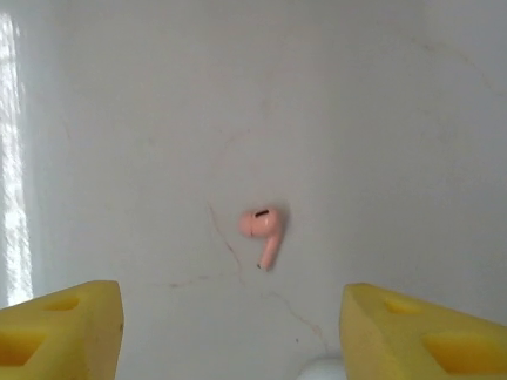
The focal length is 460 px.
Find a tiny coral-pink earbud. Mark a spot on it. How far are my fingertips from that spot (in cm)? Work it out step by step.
Where the fingertips would meet: at (232, 303), depth ≈ 9.4 cm
Tiny coral-pink earbud: at (263, 230), depth ≈ 22.9 cm
Ahead = object depth - fingertip depth = 22.9 - 9.4 = 13.5 cm
Right of the fingertips ≈ 1.7 cm
Down from the fingertips ≈ 1.2 cm
Straight-line distance = √(ahead² + right² + down²) = √(13.5² + 1.7² + 1.2²) = 13.7 cm
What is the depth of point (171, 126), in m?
0.249
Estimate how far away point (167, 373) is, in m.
0.230
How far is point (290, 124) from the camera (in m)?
0.249
